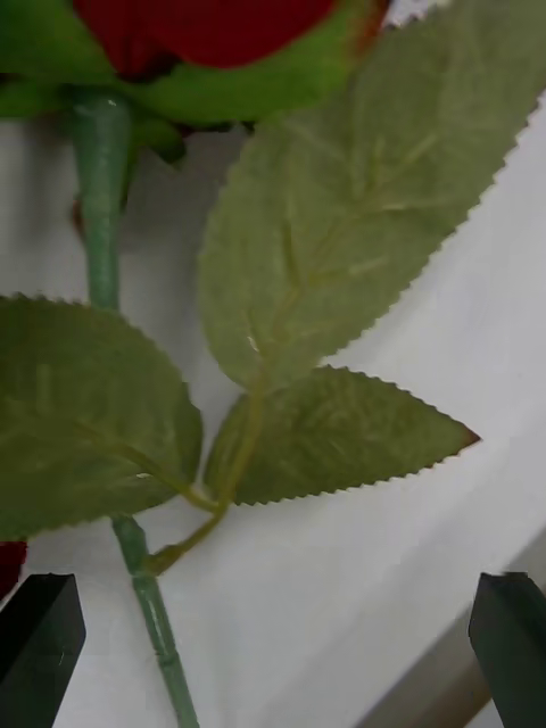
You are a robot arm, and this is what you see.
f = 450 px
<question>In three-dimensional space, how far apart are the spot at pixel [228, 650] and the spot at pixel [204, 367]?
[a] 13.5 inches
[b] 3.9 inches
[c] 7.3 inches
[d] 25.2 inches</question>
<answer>b</answer>
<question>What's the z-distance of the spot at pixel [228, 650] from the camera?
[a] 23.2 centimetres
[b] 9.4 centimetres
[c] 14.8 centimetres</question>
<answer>c</answer>
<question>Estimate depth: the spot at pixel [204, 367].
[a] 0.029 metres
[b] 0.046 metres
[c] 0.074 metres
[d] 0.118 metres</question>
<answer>d</answer>
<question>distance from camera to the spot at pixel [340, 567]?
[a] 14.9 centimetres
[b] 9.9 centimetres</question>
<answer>a</answer>
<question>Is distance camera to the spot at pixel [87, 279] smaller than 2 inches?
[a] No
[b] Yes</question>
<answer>a</answer>
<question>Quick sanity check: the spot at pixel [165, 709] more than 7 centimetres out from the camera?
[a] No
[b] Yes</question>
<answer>b</answer>
